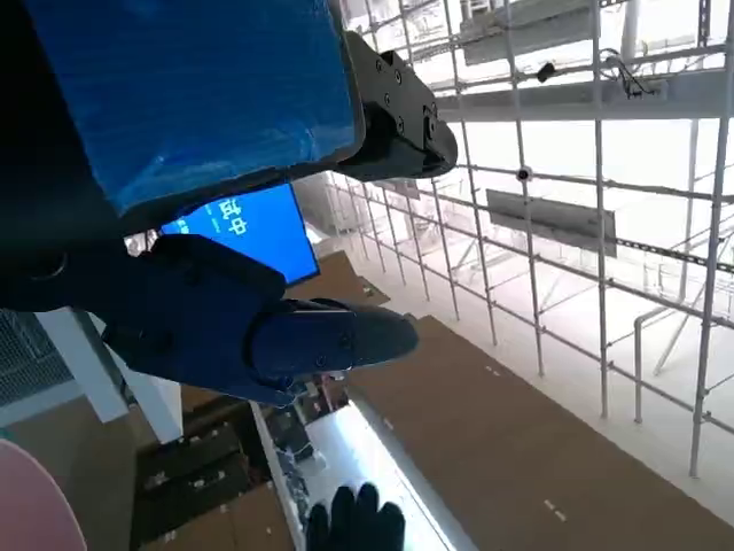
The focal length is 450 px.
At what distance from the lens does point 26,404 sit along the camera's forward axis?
1176 mm

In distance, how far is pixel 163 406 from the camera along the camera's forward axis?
0.970m

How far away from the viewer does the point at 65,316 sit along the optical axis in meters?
0.877

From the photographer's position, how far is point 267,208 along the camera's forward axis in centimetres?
118.9
